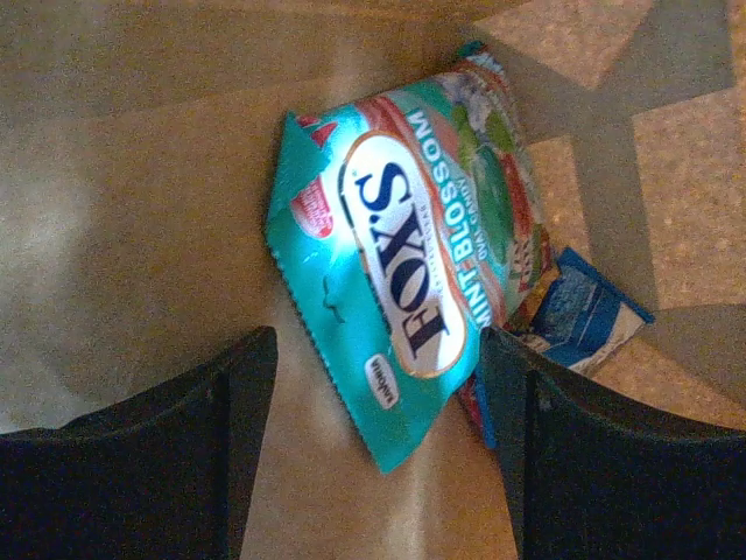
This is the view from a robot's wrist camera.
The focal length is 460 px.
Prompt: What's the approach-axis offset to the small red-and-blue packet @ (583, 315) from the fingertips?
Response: approximately 5.6 centimeters

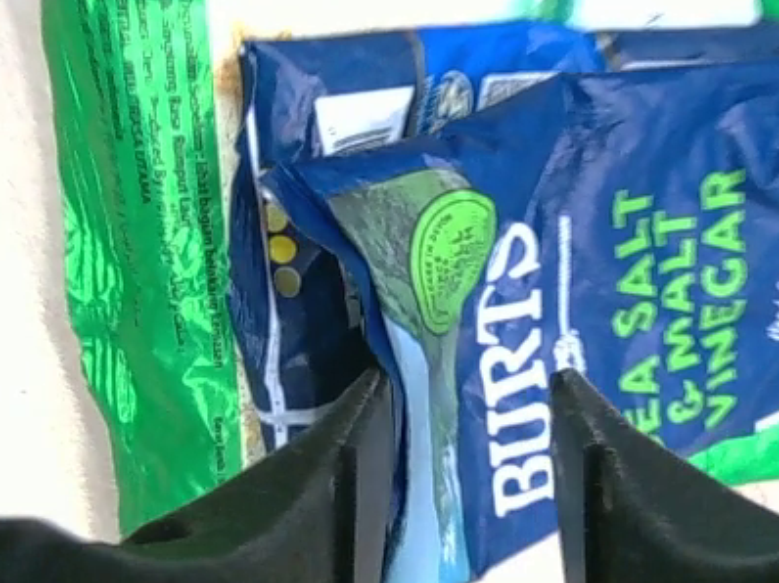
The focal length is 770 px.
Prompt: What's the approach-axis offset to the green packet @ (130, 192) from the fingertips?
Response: approximately 3.2 centimeters

